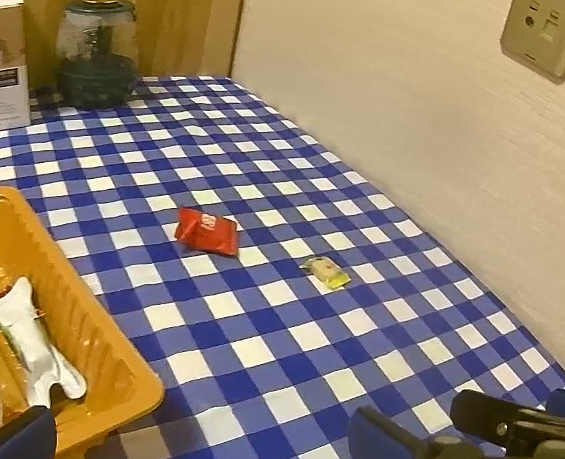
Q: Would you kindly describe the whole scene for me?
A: A table with a blue and white checked cloth stands against a pale wall, with a small red packet and a small yellowish wrapped item lying on it. An orange plastic tray holding a white object is on the left, and a clear jar and part of a cardboard box are at the back. Dark gripper parts show along the bottom edge.
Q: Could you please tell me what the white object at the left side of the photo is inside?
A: The orange tray
Q: How far off is the tablecloth at (284, 336) from whoever took this picture? No need to be exact.
A: 41 centimetres or so.
Q: Okay, how far behind the orange tray at (109, 350) does the wall at (520, 168) sit? No need to be exact.
A: It's 21 centimetres farther away.
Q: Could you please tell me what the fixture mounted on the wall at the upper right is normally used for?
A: Plugging in cables or devices
Q: how far away is the spot at (42, 153) from the camera in this shot
No need to be exact.
A: Somewhere near 58 centimetres.
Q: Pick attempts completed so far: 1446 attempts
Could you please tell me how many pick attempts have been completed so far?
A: So far, 1446 pick attempts have been completed.
